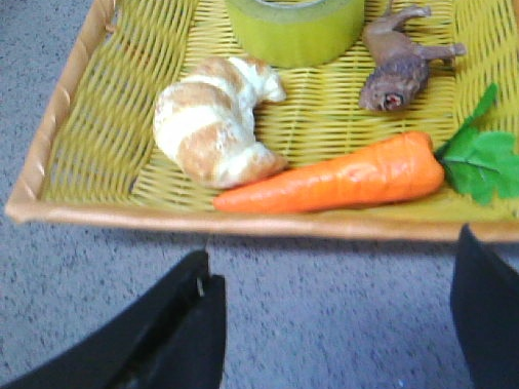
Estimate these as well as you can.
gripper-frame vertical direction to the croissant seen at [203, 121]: down
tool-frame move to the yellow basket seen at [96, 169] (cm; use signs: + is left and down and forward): (14.5, 5.3, 18.8)
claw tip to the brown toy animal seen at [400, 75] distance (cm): 24.1
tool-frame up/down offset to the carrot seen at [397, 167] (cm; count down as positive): 4.6
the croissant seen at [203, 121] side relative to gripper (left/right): left
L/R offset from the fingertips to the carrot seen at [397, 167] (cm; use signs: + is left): -3.8
